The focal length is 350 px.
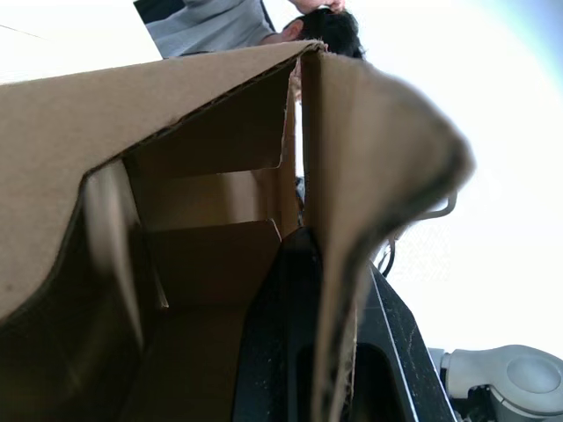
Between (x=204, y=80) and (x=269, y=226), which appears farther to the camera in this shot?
(x=269, y=226)

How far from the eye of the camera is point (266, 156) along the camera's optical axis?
0.326 ft

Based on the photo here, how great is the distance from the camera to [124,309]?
103mm

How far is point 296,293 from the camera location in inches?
2.62

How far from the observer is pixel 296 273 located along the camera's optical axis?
69mm

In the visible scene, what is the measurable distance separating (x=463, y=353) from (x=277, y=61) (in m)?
0.355

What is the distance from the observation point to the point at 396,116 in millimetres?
60

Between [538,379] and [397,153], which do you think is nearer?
[397,153]

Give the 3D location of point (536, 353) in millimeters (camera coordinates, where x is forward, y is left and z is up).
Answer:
(290, -216, -122)

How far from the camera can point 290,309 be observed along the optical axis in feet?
0.210

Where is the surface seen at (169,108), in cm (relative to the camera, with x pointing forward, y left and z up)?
(5.3, 1.7, 1.6)

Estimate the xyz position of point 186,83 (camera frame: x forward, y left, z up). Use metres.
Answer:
(0.056, 0.015, 0.020)

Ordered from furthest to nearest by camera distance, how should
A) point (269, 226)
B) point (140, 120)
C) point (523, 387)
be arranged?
1. point (523, 387)
2. point (269, 226)
3. point (140, 120)

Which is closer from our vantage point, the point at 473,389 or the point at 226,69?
the point at 226,69

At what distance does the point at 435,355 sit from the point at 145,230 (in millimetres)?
329

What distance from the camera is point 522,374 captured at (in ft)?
0.903

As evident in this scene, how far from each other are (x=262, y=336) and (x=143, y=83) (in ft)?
0.154

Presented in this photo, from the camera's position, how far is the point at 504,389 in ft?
0.893

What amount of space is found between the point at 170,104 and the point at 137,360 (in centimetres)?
8.7

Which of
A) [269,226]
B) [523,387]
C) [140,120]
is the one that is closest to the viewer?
[140,120]

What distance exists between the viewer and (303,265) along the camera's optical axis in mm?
71

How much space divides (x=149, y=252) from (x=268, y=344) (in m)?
0.077

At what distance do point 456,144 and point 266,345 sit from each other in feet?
0.148
